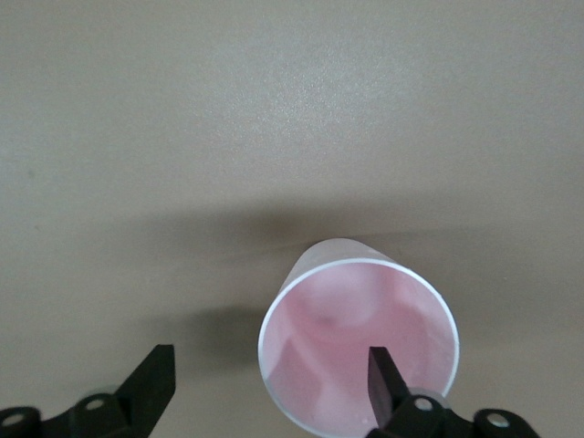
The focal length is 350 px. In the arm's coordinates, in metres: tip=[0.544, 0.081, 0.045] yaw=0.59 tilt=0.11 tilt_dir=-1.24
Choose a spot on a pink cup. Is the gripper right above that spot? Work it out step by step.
Pink cup: at (348, 300)
Going straight down, the gripper lands at: (272, 356)
Gap right in the picture ≈ 0.042 m
Gap up in the picture ≈ 0.005 m
Picture right, in the arm's axes = (cos(yaw), sin(yaw)) = (cos(0.59), sin(0.59)) = (0.831, 0.556)
Picture up, in the arm's axes = (-sin(yaw), cos(yaw)) = (-0.556, 0.831)
Move = gap right × picture right + gap up × picture up = 0.042 × (0.831, 0.556) + 0.005 × (-0.556, 0.831) = (0.032, 0.028) m
New position = tip + move = (0.544, 0.081) + (0.032, 0.028) = (0.576, 0.109) m
Distance to move = √(0.032² + 0.028²) = 0.043 m
Lined up (within 0.02 m)? 0.043 ≥ 0.02, so no
